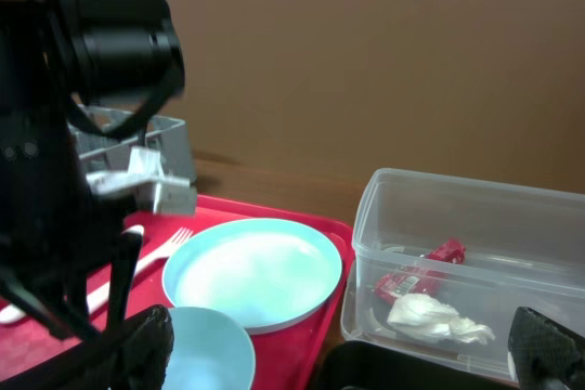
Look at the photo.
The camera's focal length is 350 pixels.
the white tissue at x=423, y=317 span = 7 centimeters.
lens-to-white tissue at x=423, y=317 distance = 30 centimeters.
